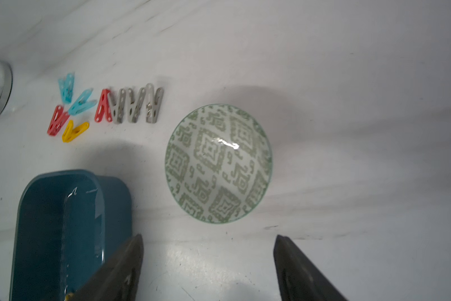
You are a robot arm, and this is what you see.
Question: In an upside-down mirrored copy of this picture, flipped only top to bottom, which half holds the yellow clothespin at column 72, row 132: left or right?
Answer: Left.

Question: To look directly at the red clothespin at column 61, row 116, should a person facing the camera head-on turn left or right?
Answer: Right.

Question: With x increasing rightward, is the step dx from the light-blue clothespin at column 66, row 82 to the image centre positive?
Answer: Yes.

